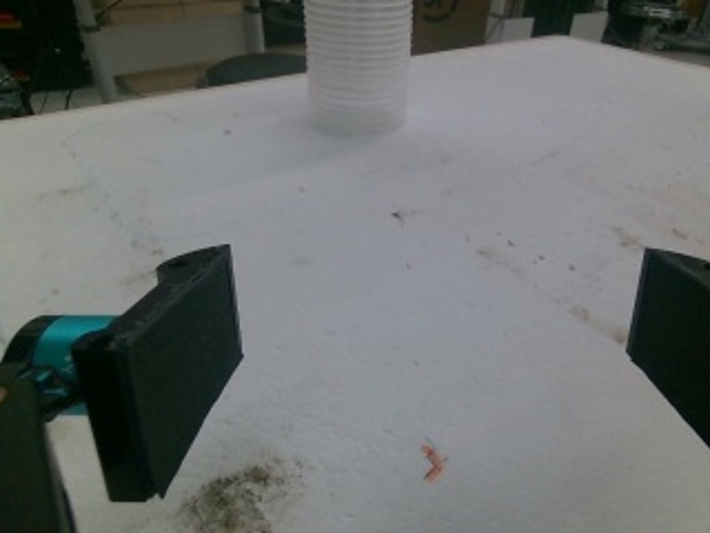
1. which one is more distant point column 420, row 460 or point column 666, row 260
Point column 420, row 460.
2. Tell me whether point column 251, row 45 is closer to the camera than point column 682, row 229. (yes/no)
No.
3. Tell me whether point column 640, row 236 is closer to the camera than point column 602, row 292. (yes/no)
No.
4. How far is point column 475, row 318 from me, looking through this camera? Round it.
7 inches.
